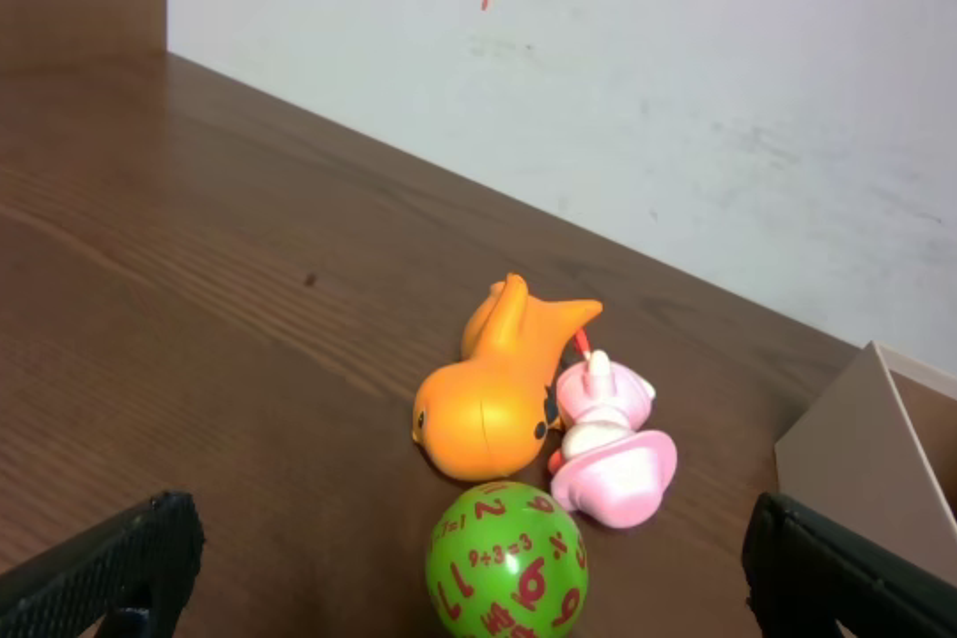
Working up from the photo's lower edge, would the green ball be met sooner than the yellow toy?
yes

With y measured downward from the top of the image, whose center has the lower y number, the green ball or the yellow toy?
the yellow toy

